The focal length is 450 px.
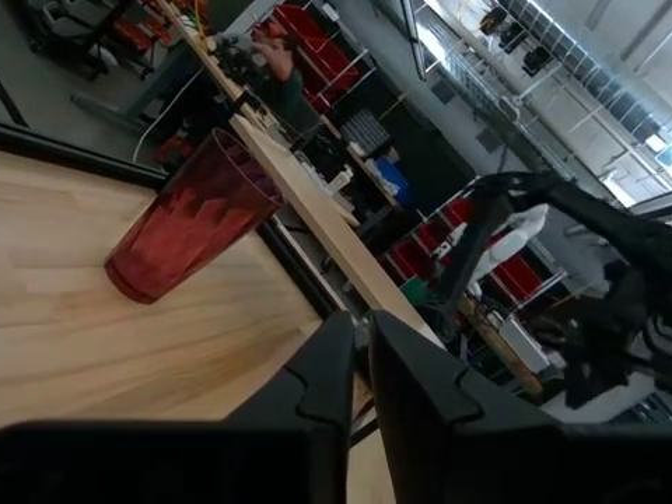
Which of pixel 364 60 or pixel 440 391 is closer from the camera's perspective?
pixel 440 391

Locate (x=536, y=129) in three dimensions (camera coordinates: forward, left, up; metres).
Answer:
(4.356, -1.901, 1.161)

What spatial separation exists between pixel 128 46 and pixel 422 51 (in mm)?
2847

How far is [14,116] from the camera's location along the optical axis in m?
2.19

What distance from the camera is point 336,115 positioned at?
470.8 centimetres

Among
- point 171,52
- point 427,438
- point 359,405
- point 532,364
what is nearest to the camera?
point 427,438

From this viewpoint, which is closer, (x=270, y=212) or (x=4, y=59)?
(x=270, y=212)

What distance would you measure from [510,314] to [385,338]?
269.1 cm

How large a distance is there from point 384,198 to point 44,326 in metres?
4.24

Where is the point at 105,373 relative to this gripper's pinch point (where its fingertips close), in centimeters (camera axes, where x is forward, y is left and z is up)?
(21.6, 17.6, -6.9)

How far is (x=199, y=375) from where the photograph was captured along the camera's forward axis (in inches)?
16.32

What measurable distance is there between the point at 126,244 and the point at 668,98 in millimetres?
4078

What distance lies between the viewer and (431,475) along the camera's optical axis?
0.07 meters

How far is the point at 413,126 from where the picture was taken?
15.165ft

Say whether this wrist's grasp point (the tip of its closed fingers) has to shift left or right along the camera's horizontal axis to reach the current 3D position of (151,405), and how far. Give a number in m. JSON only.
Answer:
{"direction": "left", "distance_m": 0.148}

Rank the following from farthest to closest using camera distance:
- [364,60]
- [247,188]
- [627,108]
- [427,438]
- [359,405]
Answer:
[364,60], [627,108], [359,405], [247,188], [427,438]

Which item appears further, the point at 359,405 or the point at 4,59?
the point at 4,59

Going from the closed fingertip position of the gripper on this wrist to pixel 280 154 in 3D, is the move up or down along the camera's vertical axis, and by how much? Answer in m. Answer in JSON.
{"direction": "up", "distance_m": 0.163}

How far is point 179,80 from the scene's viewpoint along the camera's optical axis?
322.0 centimetres

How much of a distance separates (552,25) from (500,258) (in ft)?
7.51

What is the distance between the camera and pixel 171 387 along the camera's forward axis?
0.37 metres

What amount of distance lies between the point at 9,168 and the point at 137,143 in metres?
3.15

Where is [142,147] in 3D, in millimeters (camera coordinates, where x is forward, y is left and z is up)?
(3197, 1390, 746)

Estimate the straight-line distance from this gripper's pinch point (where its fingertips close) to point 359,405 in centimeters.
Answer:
60.4

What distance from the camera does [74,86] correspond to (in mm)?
3022

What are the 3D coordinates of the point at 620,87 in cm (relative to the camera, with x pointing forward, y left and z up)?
(341.3, -210.8, 121.8)

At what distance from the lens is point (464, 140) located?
15.283 ft
